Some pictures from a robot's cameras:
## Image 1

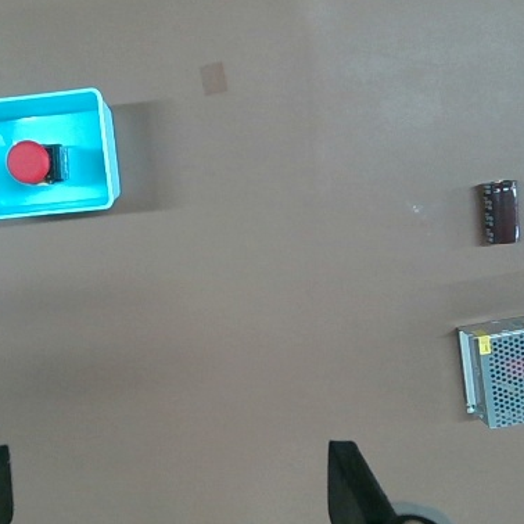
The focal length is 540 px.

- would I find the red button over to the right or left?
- Left.
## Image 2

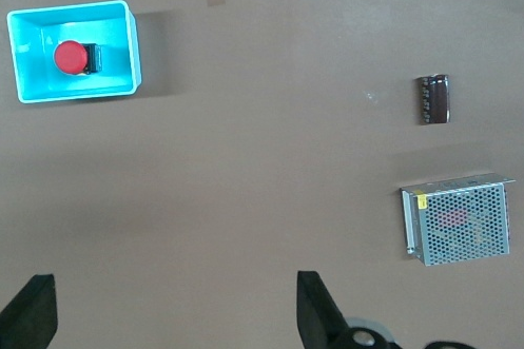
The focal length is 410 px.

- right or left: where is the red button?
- Left.
